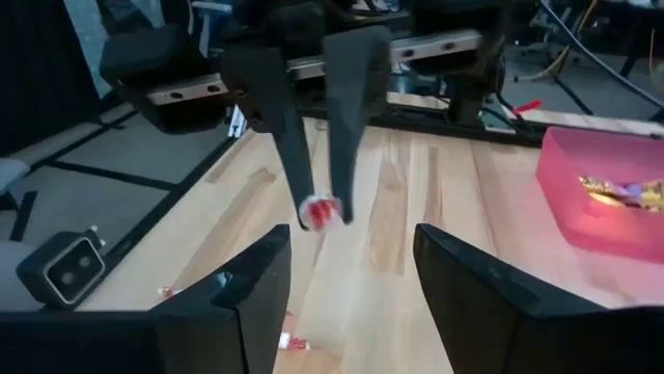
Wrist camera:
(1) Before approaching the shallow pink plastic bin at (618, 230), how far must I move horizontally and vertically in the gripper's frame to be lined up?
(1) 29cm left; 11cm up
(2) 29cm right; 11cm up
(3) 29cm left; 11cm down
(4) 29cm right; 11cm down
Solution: 4
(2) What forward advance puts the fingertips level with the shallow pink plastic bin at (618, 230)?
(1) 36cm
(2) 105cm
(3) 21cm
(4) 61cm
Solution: 3
